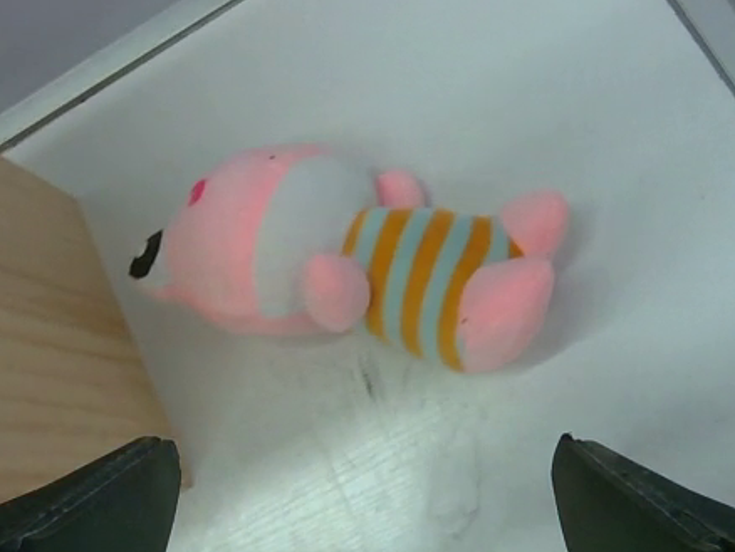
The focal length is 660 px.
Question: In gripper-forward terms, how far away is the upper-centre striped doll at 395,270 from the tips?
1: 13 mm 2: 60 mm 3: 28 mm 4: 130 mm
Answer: 4

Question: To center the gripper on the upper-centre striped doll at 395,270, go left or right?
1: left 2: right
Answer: 2

